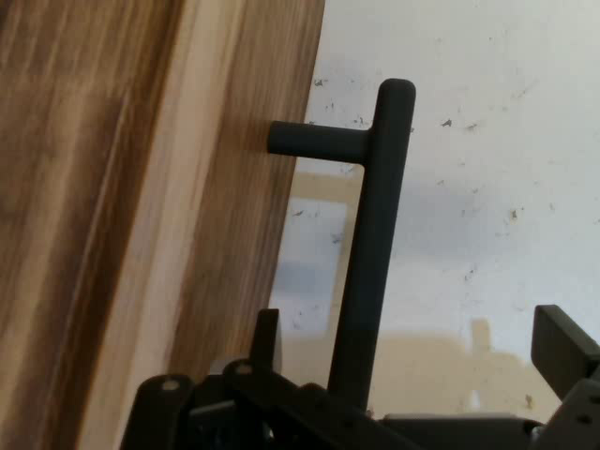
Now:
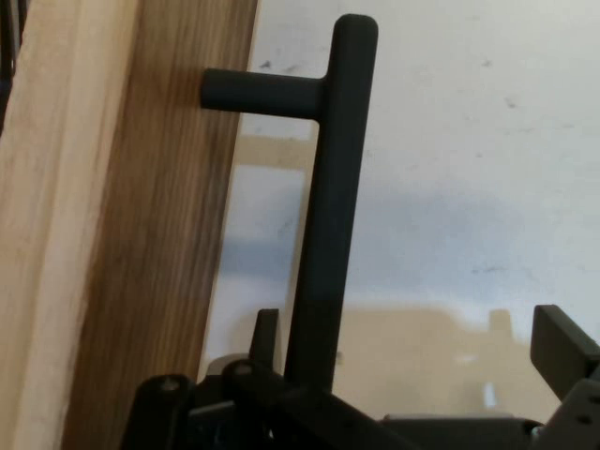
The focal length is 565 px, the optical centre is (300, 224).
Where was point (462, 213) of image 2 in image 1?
out of view
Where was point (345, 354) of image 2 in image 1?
[534, 397]
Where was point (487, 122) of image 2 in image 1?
out of view
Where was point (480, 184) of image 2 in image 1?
out of view
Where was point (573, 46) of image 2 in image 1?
out of view
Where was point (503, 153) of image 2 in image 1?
out of view
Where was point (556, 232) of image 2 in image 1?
out of view
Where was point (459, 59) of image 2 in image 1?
out of view
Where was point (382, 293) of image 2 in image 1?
hidden
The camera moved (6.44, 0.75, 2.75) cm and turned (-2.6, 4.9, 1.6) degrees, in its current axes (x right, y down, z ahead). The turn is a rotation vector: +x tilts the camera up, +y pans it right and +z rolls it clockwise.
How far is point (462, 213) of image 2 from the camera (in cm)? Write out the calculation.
Match in image 1: out of view, so can't triangulate
Depth by eye ≈ 24.0 cm
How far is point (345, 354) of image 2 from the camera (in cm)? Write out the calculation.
Match in image 1: (534, 397)
Lens distortion: small
Corrected for the turn = (534, 397) rotated by (2.6, -4.9, -1.6) degrees = (481, 359)
Parallax in x = 481 - 345 = 136 px
Pixels from centre = 481 - 300 = 181 px
Depth = (focal length × move right - pixels from centre × move ahead) / parallax = (565 × 6.44 - 181 × 2.75) / 136 = (3638.6 - 497.75) / 136 = 3140.85 / 136 = 23.1 cm
